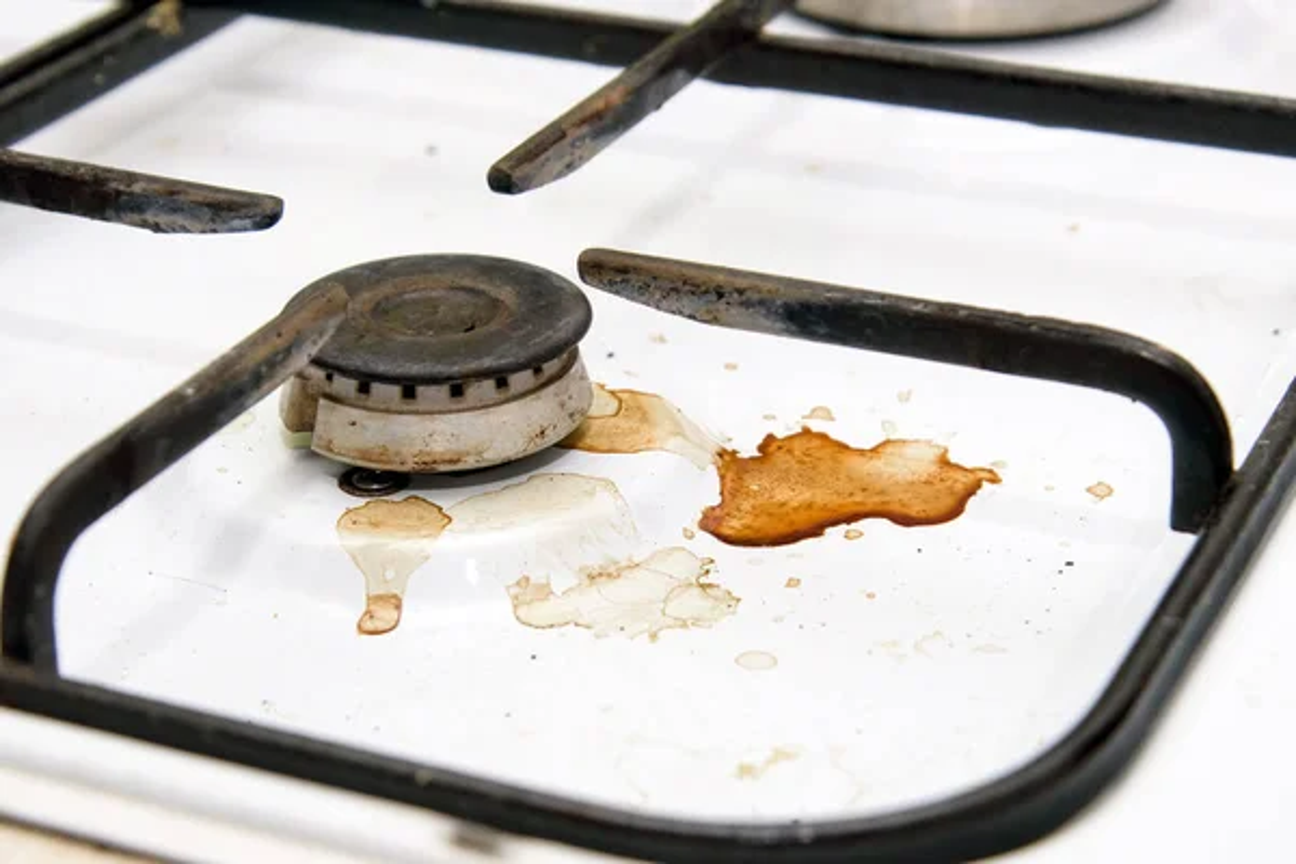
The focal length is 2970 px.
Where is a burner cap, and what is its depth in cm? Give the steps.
Pixel: (443, 366)
Edges: (281, 402), (588, 327)
Size in the image = sqrt((588 - 281)^2 + (402 - 327)^2) = 316 px
Real size ≈ 7.5 cm
Distance = focal length * real size / size in the image = 2970 * 7.5 / 316 = 70.5 cm
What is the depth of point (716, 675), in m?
0.65
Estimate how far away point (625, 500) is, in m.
0.71
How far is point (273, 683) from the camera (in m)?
0.66
